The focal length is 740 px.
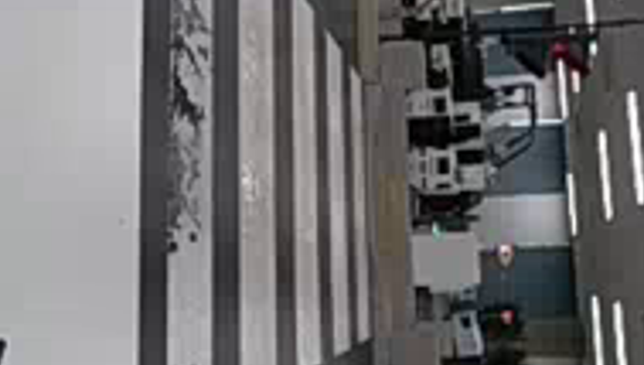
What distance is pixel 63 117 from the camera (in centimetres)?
51.7

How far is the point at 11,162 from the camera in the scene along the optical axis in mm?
458

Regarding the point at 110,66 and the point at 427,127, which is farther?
the point at 427,127

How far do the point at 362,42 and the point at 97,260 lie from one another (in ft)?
20.249

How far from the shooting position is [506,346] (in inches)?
547.80

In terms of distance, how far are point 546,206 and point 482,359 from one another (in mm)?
2997

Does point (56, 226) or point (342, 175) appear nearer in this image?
point (56, 226)

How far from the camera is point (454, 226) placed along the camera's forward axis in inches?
393.81

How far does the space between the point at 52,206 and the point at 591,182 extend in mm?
12201

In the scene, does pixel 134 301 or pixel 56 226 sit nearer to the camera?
pixel 56 226

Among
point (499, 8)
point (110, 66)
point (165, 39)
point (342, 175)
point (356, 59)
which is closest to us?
point (110, 66)

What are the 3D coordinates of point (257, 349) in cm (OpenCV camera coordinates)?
(-29.9, 75.2, 337.7)

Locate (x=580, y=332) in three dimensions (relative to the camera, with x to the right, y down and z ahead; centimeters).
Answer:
(455.6, 264.1, 1362.0)

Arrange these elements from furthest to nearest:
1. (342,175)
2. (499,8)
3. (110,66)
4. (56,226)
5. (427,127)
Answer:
(499,8), (427,127), (342,175), (110,66), (56,226)

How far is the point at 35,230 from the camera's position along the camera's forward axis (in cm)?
48.1

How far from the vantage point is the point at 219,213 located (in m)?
2.982

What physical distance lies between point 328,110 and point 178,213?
8.885 ft

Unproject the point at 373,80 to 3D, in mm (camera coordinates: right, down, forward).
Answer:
(453, -937, 6759)

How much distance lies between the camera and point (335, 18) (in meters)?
5.511

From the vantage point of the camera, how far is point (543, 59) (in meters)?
6.492

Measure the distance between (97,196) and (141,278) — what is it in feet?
5.847

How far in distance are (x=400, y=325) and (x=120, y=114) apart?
6.750m

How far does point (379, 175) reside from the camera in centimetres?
712.0
